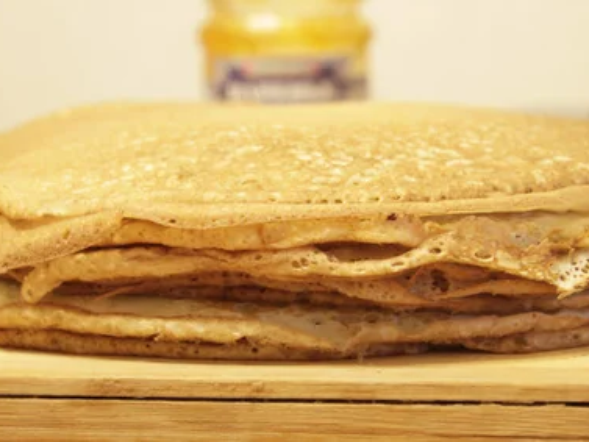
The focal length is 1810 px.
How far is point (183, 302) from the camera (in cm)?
51.3
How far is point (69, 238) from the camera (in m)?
0.50
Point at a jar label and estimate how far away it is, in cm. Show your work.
Pixel: (286, 80)
Edge pixels: (211, 78), (366, 81)
Size in the image = √((366 - 211)² + (81 - 78)²) = 155 px
Real size ≈ 6.1 cm
Depth = focal length · real size / size in the image = 1810 · 6.1 / 155 = 71.2 cm
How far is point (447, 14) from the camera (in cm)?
81.6
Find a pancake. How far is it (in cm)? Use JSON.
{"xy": [280, 320], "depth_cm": 50.5}
